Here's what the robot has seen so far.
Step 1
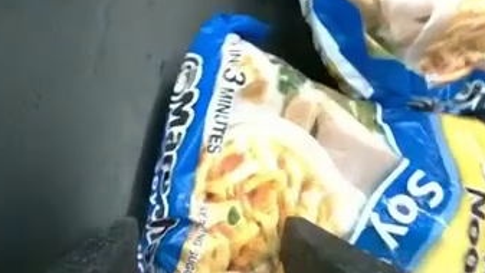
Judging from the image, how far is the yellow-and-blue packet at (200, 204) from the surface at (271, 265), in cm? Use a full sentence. The distance separating the yellow-and-blue packet at (200, 204) and the surface at (271, 265) is roughly 2.2 cm.
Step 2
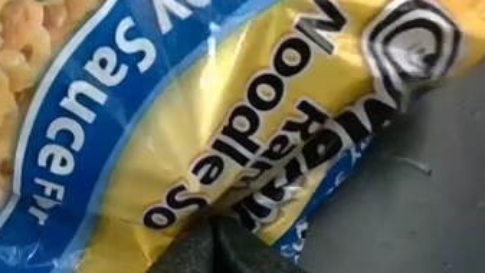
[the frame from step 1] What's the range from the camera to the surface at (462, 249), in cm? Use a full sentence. The camera sees the surface at (462, 249) at a depth of 13.0 cm.
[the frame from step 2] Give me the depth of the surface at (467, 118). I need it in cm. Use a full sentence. The depth of the surface at (467, 118) is 13.1 cm.
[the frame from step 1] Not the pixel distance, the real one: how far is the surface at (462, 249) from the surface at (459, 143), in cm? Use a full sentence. The direct distance between the surface at (462, 249) and the surface at (459, 143) works out to 3.0 cm.
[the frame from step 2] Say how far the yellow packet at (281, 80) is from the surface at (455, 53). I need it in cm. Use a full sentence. The straight-line distance between the yellow packet at (281, 80) and the surface at (455, 53) is 3.3 cm.
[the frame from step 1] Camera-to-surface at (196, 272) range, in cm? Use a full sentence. The depth of the surface at (196, 272) is 10.5 cm.
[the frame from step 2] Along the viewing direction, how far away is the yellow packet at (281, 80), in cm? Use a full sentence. The distance between the lens and the yellow packet at (281, 80) is 9.5 cm.
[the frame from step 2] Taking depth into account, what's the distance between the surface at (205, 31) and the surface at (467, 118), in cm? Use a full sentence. In the real scene, the surface at (205, 31) and the surface at (467, 118) are separated by 7.6 cm, point to point.
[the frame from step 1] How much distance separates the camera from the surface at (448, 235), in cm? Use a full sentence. From the lens, the surface at (448, 235) is about 12.8 cm away.
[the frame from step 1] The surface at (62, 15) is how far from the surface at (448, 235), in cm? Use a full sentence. From the surface at (448, 235) to the surface at (62, 15) it is 12.3 cm.
